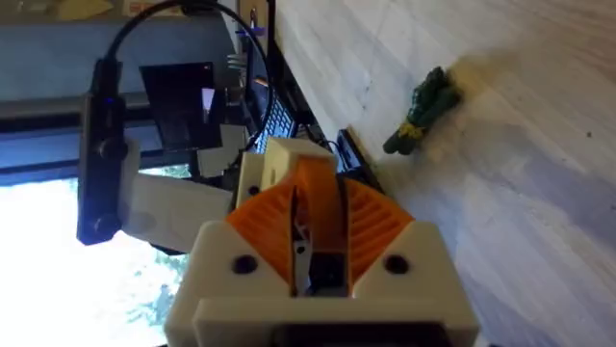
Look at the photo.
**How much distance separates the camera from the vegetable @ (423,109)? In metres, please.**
Looking through the camera, the vegetable @ (423,109) is about 0.31 meters away.

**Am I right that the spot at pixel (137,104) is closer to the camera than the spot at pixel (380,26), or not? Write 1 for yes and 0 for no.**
0

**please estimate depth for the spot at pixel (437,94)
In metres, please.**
The camera is separated from the spot at pixel (437,94) by 0.30 meters.

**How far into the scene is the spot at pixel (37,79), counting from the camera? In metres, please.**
From where the picture was taken, the spot at pixel (37,79) is about 2.58 meters away.

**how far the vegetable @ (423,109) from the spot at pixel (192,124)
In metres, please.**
A straight line from the vegetable @ (423,109) to the spot at pixel (192,124) would be 1.96 meters long.

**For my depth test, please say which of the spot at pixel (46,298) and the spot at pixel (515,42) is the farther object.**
Of the spot at pixel (46,298) and the spot at pixel (515,42), the camera is farther from the spot at pixel (46,298).

